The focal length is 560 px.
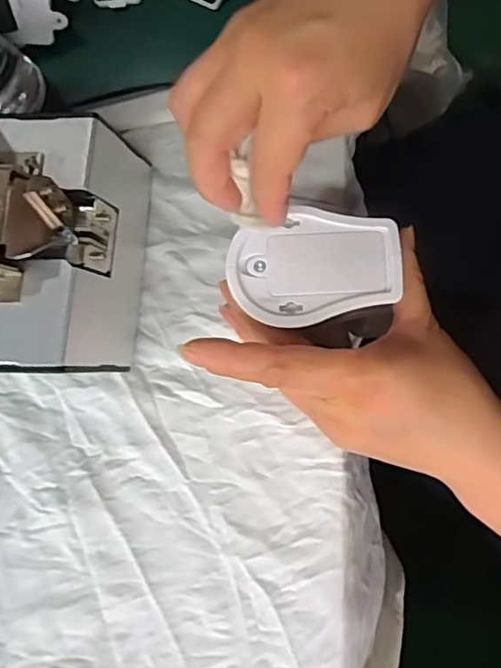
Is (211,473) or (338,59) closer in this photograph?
(338,59)

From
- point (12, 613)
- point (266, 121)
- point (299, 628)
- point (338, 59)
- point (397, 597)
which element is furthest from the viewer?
point (397, 597)

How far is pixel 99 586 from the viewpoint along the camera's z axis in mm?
353

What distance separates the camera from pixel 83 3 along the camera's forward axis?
0.378m

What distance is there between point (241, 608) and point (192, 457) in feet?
0.259

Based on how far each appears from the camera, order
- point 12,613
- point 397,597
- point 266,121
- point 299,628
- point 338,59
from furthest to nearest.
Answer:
1. point 397,597
2. point 12,613
3. point 299,628
4. point 266,121
5. point 338,59

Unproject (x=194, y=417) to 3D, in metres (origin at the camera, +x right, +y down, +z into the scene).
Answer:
(-0.028, 0.041, 0.347)

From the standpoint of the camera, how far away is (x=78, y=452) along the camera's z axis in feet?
1.183

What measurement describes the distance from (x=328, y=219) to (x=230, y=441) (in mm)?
138

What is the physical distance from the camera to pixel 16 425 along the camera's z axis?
36.6 cm

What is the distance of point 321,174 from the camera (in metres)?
0.339

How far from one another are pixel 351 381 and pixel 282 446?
8.3cm

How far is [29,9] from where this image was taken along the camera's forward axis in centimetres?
35.9

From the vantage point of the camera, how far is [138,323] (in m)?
0.359

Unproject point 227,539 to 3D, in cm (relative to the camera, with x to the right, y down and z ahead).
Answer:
(-0.8, 10.3, 34.1)

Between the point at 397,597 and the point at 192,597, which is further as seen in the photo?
the point at 397,597

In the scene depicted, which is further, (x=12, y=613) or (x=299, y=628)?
(x=12, y=613)

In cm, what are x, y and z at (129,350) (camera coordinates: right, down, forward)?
(-6.7, 0.4, 35.8)

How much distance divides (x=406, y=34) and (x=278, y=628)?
11.74 inches

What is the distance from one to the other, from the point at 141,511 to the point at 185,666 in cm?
7.7

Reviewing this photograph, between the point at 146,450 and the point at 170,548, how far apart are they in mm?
52

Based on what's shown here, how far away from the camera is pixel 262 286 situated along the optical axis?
0.292 metres

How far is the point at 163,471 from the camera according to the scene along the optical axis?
13.81 inches
